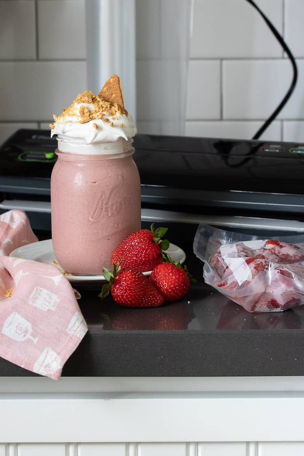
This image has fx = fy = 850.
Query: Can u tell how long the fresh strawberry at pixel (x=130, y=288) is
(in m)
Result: 0.056
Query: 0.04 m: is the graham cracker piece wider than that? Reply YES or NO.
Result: NO
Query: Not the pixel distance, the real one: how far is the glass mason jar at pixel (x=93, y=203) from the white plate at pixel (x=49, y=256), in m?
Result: 0.102
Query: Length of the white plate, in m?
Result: 0.170
